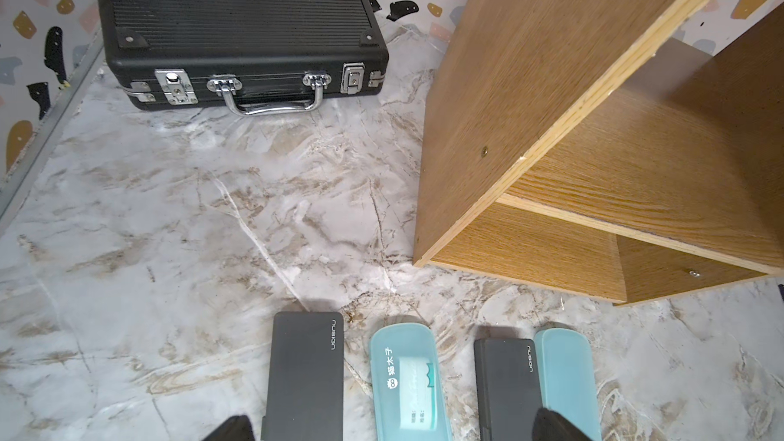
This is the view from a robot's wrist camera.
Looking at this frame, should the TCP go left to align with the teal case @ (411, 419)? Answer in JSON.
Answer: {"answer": false}
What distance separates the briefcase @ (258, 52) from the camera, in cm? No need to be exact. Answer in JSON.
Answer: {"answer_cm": 32}
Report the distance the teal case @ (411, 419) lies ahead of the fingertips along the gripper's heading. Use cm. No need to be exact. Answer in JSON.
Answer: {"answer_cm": 13}
